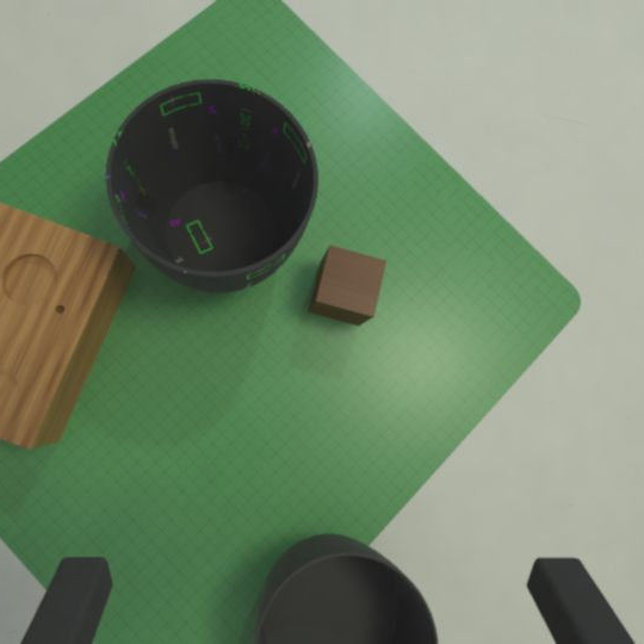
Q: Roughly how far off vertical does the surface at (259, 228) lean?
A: 90°
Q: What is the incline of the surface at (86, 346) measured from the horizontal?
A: 90°
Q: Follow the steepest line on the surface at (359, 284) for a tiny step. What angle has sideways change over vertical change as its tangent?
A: 90°
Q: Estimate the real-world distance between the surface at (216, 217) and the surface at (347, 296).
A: 131 millimeters
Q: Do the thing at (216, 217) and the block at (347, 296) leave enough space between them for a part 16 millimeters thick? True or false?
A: True
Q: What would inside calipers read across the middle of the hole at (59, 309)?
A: 6 millimeters
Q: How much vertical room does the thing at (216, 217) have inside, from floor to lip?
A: 101 millimeters
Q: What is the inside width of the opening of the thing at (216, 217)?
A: 124 millimeters
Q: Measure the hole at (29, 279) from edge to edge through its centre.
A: 37 millimeters
